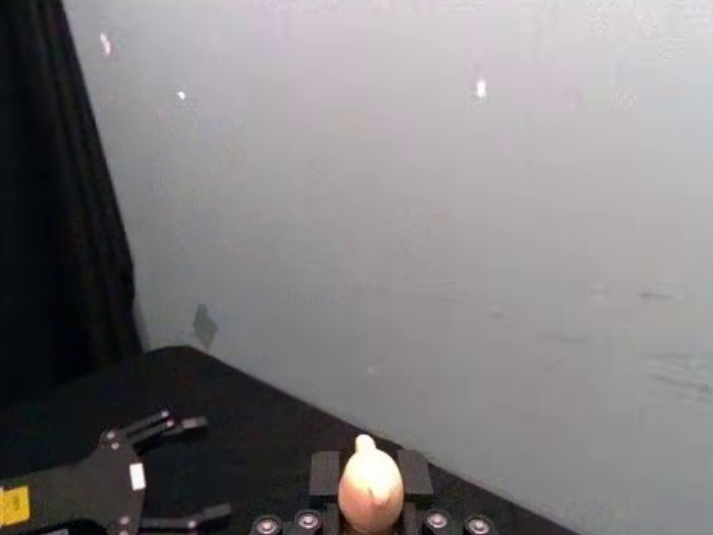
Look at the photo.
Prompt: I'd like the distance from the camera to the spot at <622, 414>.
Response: It's 44.5 centimeters away.

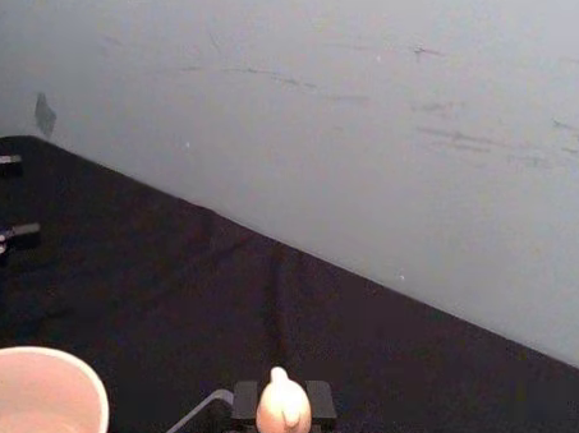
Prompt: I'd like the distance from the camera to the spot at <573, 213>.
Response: It's 37.2 centimeters away.

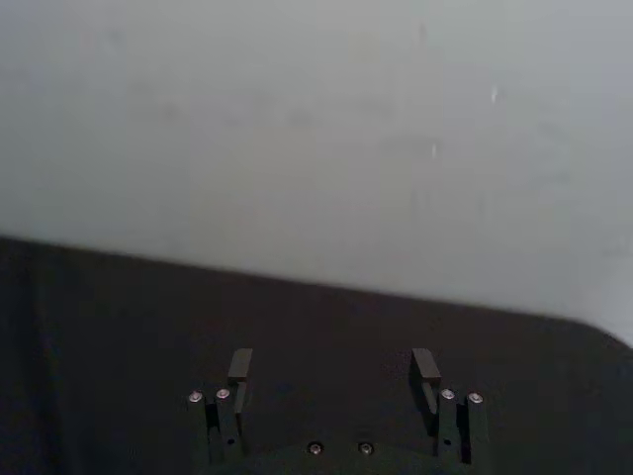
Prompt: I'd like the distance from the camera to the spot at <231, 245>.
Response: It's 41.1 centimeters away.

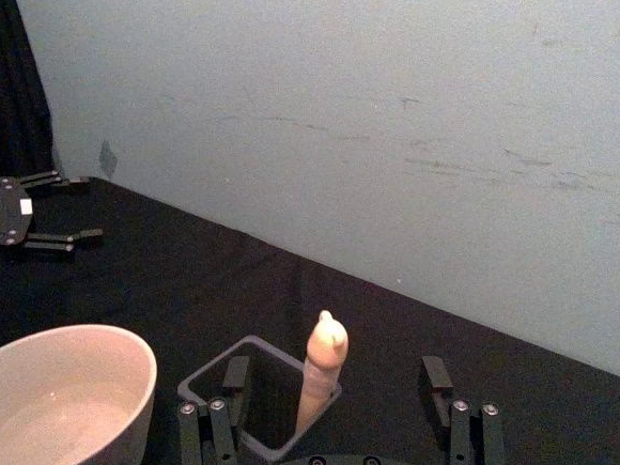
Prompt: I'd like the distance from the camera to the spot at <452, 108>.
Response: It's 39.6 centimeters away.

